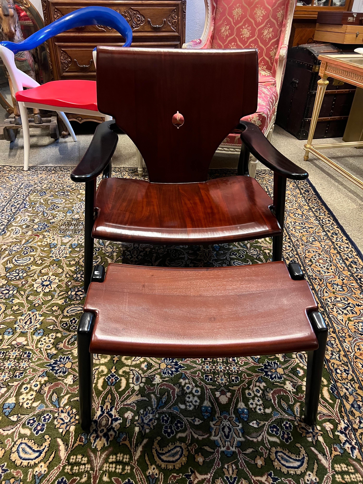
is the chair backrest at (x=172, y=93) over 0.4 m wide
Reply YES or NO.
YES.

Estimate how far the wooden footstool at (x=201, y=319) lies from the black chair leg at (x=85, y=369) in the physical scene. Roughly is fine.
0.3 m.

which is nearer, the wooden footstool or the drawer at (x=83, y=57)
The wooden footstool.

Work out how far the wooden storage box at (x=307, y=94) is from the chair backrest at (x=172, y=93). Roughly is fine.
1.6 m.

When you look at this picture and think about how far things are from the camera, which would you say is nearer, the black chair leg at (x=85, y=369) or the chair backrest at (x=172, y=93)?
The black chair leg.

